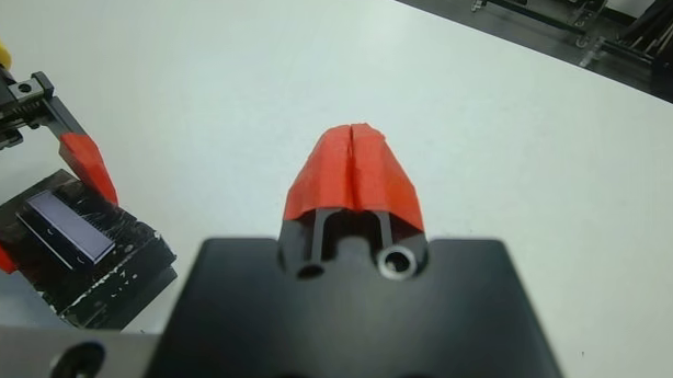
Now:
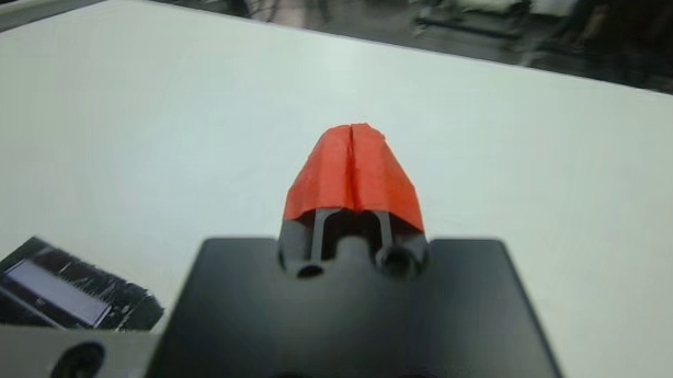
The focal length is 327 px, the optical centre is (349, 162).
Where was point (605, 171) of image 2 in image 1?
[655, 206]
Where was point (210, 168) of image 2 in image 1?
[240, 123]
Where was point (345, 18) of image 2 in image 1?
out of view
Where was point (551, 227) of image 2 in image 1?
[585, 257]
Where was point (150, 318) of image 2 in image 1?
[160, 271]
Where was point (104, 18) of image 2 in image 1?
out of view
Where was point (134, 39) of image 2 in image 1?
out of view
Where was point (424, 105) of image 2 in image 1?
[472, 95]
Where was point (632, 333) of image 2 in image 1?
out of view
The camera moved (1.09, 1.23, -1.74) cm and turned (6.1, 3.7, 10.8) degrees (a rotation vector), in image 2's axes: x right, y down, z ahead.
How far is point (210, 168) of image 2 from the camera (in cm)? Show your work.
In image 1: (240, 123)
Lens distortion: small
With the camera's turn undone = (240, 123) rotated by (-6.1, -3.7, -10.8) degrees = (214, 181)
Shift in y = 181 − 168 = 13 px
Pixels from centre = 181 − 162 = 19 px
Depth = (focal length × move down − pixels from centre × move ahead) / shift = (327 × 1.23 − 19 × (-1.74)) / 13 = (402.21 − (-33.06)) / 13 = 435.27 / 13 = 33.5 cm
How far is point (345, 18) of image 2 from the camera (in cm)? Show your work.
In image 1: out of view, so can't triangulate
Depth by eye ≈ 293.5 cm
